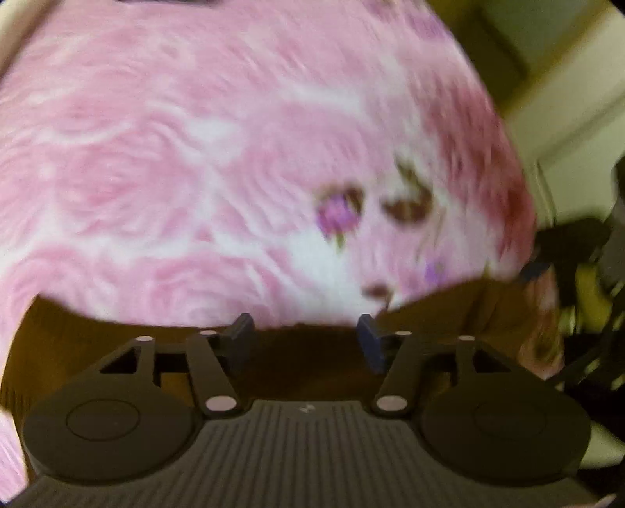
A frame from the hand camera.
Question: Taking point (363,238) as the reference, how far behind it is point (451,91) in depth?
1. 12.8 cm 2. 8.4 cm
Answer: 2

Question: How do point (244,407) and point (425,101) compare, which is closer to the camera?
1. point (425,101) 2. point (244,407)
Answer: 2

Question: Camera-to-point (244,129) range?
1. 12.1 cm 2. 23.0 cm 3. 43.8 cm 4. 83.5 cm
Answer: 2

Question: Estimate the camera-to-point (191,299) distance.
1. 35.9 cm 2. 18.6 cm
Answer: 2

